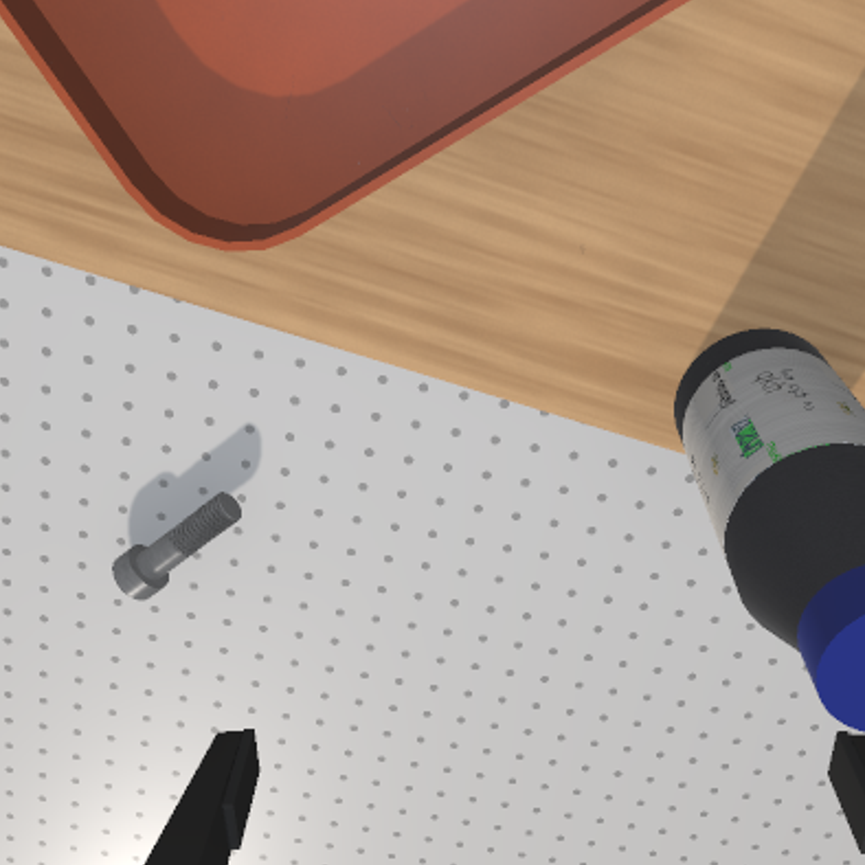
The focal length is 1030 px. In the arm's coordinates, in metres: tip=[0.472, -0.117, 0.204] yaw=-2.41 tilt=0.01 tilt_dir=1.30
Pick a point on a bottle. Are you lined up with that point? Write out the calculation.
Bottle: at (828, 532)
Where the gripper would land: (516, 368)
Offset right in the image: about 0.057 m
Offset up in the image: about 0.004 m
Image right, in the arm's axes = (cos(yaw), sin(yaw)) = (cos(-2.41), sin(-2.41)) = (-0.744, -0.668)
Image up, in the arm's axes = (-sin(yaw), cos(yaw)) = (0.668, -0.744)
Move = offset right * image right + offset up * image up = 0.057 * (-0.744, -0.668) + 0.004 * (0.668, -0.744) = (-0.040, -0.041) m
Goal = tip + move = (0.472, -0.117) + (-0.040, -0.041) = (0.432, -0.158) m
Distance to move = sqrt((-0.040)^2 + (-0.041)^2) = 0.057 m
Lined up (within 0.02 m)? 0.057 >= 0.02, so no
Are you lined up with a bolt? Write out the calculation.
Bolt: at (172, 547)
Where the gripper would land: (516, 368)
Offset right in the image: about -0.100 m
Offset up in the image: about -0.053 m
Image right, in the arm's axes = (cos(yaw), sin(yaw)) = (cos(-2.41), sin(-2.41)) = (-0.744, -0.668)
Image up, in the arm's axes = (-sin(yaw), cos(yaw)) = (0.668, -0.744)
Move = offset right * image right + offset up * image up = -0.100 * (-0.744, -0.668) + (-0.053) * (0.668, -0.744) = (0.039, 0.106) m
Goal = tip + move = (0.472, -0.117) + (0.039, 0.106) = (0.511, -0.011) m
Distance to move = sqrt(0.039^2 + 0.106^2) = 0.113 m
Lined up (within 0.02 m)? 0.113 >= 0.02, so no
